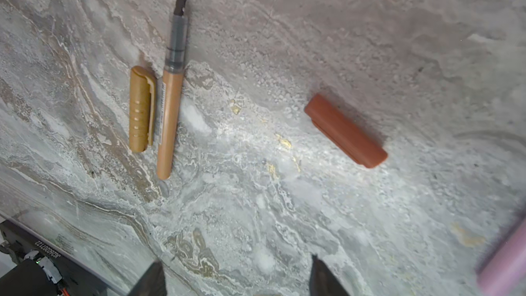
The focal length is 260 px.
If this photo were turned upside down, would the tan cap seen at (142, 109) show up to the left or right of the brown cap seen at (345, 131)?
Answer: right
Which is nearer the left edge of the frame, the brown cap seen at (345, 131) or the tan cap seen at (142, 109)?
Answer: the tan cap
